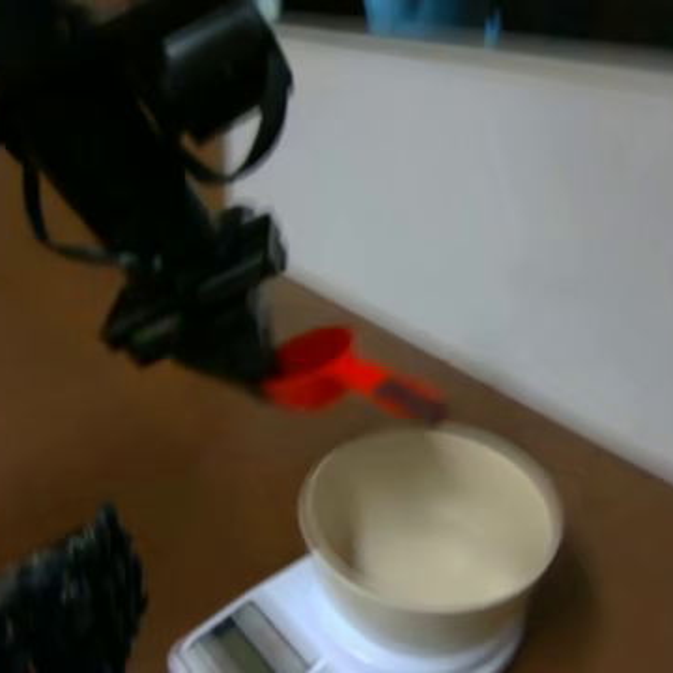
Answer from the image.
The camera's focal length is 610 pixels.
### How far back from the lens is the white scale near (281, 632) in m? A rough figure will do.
0.39 metres

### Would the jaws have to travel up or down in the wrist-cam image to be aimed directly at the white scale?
Down

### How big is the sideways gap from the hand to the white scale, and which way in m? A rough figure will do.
0.09 metres to the left

